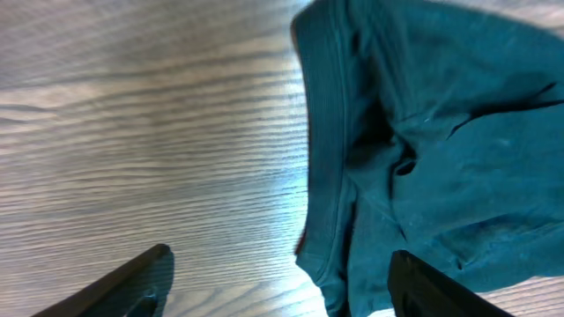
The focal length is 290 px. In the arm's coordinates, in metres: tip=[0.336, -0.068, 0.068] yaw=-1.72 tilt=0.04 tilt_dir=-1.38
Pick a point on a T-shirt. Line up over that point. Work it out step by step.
T-shirt: at (451, 163)
Spot straight below the gripper: (276, 158)
Error right in the image ≈ 0.093 m
Error up in the image ≈ 0.006 m
Image right, in the arm's axes = (cos(yaw), sin(yaw)) = (cos(-1.72), sin(-1.72)) = (-0.149, -0.989)
Image up, in the arm's axes = (-sin(yaw), cos(yaw)) = (0.989, -0.149)
Move = error right × image right + error up × image up = 0.093 × (-0.149, -0.989) + 0.006 × (0.989, -0.149) = (-0.008, -0.093) m
Goal = tip + move = (0.336, -0.068) + (-0.008, -0.093) = (0.328, -0.161) m
Length of the move = √((-0.008)² + (-0.093)²) = 0.093 m
Already lined up (within 0.02 m)? 0.093 ≥ 0.02, so no
